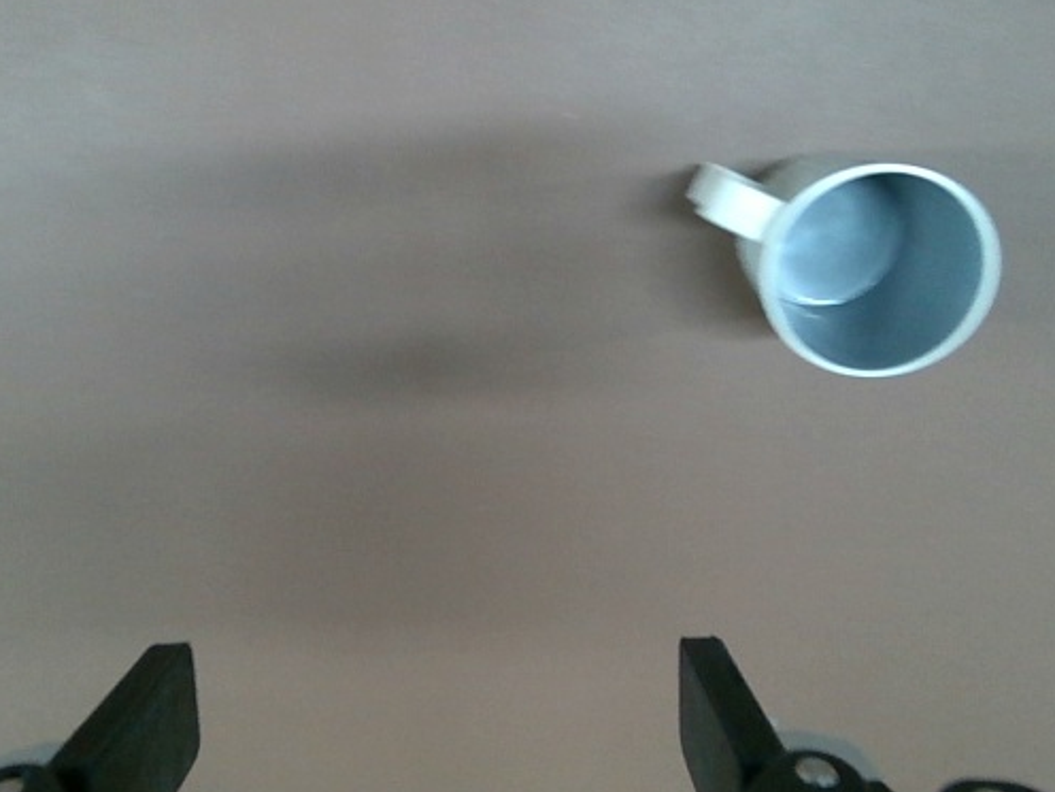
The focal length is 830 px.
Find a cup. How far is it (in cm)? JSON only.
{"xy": [868, 258], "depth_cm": 38.2}
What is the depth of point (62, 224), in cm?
44.8
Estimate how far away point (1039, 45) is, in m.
0.35
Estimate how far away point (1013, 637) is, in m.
0.44
